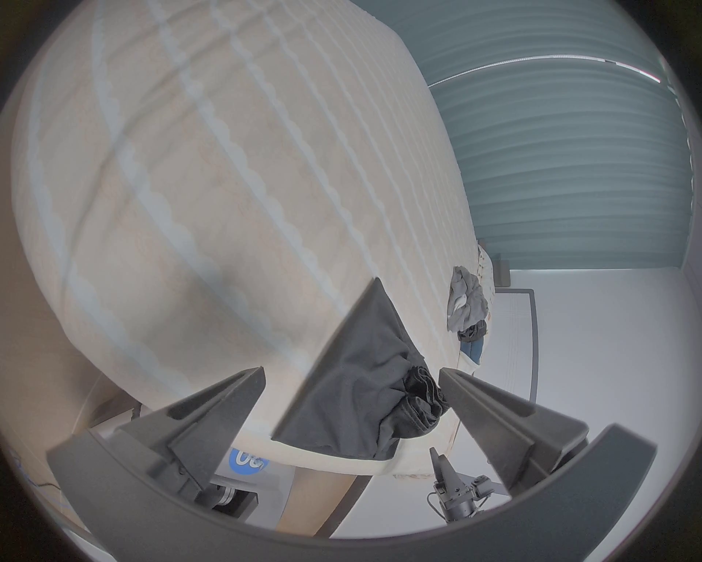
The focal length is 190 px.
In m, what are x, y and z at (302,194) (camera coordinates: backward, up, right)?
(-0.178, 0.088, -0.048)

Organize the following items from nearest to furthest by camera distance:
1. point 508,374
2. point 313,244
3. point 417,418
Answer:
point 313,244, point 417,418, point 508,374

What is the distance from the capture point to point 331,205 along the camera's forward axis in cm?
20.6

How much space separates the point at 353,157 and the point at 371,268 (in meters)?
0.158

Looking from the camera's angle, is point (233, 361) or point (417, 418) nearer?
point (233, 361)

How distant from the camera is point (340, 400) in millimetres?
192

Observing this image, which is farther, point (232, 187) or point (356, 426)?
point (356, 426)

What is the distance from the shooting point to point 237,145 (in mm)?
125

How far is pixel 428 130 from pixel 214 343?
803mm

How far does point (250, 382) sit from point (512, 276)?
6.733 ft

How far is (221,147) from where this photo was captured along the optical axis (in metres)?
0.116

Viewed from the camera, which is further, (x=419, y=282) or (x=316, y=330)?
(x=419, y=282)

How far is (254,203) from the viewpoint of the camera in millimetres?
142

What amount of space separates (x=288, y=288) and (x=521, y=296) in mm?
1786

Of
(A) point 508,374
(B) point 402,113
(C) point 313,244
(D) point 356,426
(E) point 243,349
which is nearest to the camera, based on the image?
(E) point 243,349

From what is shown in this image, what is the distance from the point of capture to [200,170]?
10.6cm

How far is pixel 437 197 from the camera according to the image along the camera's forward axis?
1.678ft

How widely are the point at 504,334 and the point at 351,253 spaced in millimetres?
1462

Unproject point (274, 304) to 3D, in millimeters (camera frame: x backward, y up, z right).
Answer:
(-157, -20, -66)

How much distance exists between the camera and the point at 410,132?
393mm

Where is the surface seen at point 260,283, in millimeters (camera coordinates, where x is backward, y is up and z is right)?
(-148, -2, -74)

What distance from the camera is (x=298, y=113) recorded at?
0.547 feet

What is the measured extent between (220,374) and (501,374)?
1.444 meters
